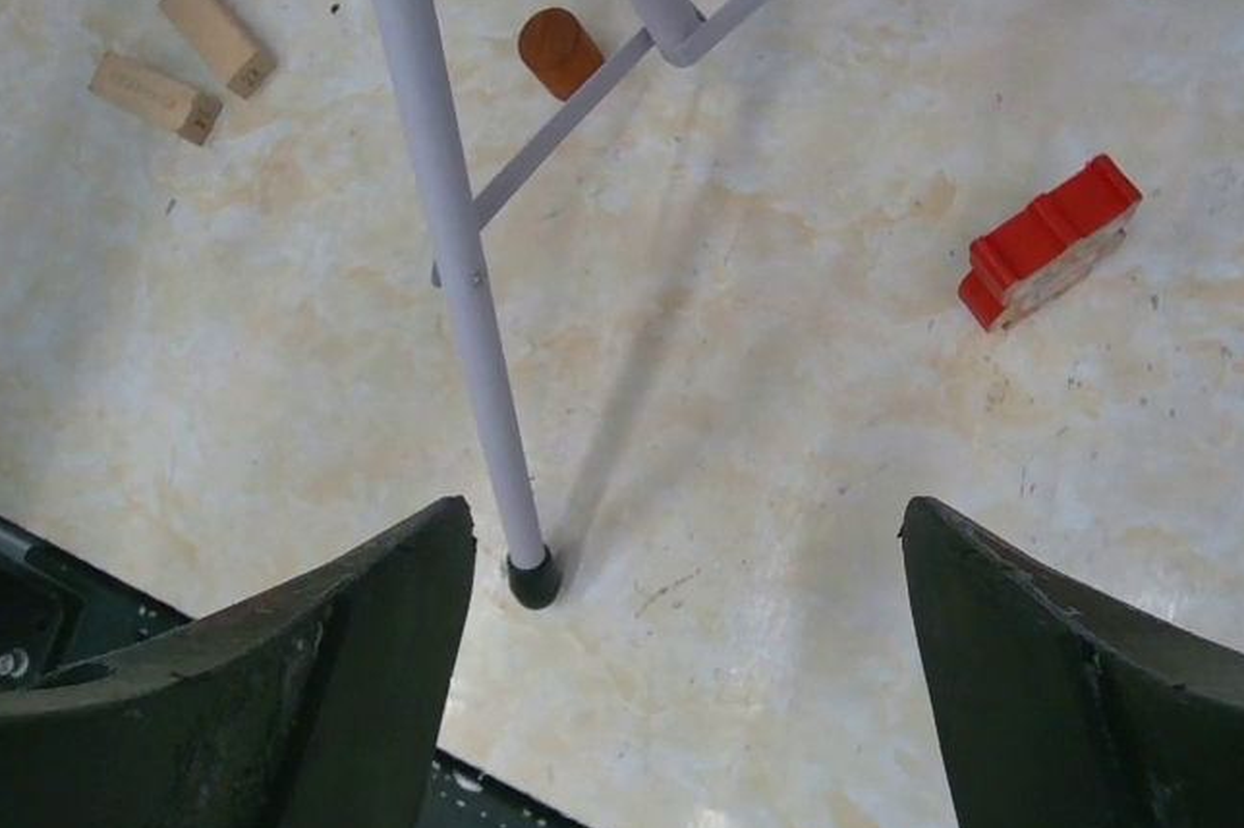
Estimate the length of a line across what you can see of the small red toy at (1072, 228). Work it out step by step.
Actual span: about 6.5 cm
Edges: (965, 304), (1132, 187)
Span in the image = sqrt((1132 - 965)^2 + (304 - 187)^2) = 204 px
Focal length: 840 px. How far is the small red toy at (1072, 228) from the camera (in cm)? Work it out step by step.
Depth = focal length * actual span / span in the image = 840 * 6.5 / 204 = 26.8 cm
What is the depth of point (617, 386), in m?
0.351
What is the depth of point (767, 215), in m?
0.345
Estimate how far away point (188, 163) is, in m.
0.434
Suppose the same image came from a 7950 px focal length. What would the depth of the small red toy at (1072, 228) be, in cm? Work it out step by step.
Depth = focal length * actual span / span in the image = 7950 * 6.5 / 204 = 253.3 cm
